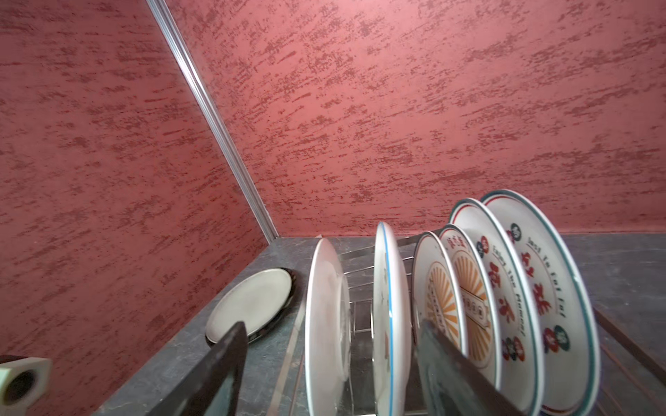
**Q: distance between pixel [442, 206] and pixel [341, 108] (cm)? No need to be exact.**
Close to 32 centimeters.

**If I'm looking through this camera, how far away is pixel [95, 84] (cm)? No need to be exact.**
I'd say 56 centimeters.

**If I'm looking through this camera, how far away is pixel [102, 18] (cm)? No need to be exact.**
Roughly 58 centimeters.

**What depth would a depth sensor at the camera report for pixel [93, 312] (cm)? No need to be exact.**
I'd estimate 53 centimeters.

**Find the distance between pixel [179, 343] and the camera. Report lengths in cm. No need to be exact.**
I'd say 56 centimeters.

**I want to know how far pixel [102, 18] is from pixel [398, 142]. Report lengths in cm. No need to be exact.**
Around 78 centimeters, point to point.

**In this picture, how far from the camera is pixel [442, 206] (cm)? No need to be exact.**
It's about 54 centimeters away.

